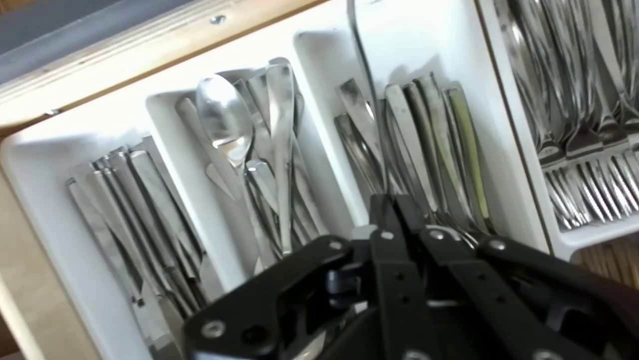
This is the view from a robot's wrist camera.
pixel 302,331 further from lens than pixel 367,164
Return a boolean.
False
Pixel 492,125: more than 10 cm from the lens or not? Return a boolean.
True
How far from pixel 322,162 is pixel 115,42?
Close to 16.5 cm.
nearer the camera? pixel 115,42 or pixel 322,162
Pixel 115,42, by the look of it.
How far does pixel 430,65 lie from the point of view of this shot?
Approximately 28.9 cm.
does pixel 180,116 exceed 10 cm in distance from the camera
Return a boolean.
True
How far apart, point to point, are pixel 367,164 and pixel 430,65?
Just about 9.2 cm.
